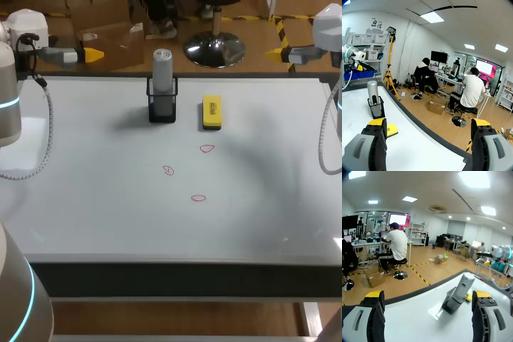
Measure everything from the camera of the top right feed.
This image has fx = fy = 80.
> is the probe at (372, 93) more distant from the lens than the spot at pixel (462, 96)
nope
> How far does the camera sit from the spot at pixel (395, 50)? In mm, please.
Somewhere near 2291 millimeters.
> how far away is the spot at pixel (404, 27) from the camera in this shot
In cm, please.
Around 210.5 centimeters.
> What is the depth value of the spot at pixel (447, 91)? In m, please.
Roughly 3.234 meters from the viewpoint.
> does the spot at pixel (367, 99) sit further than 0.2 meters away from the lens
yep
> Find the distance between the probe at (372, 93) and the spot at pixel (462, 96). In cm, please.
I get 139.4 centimeters.
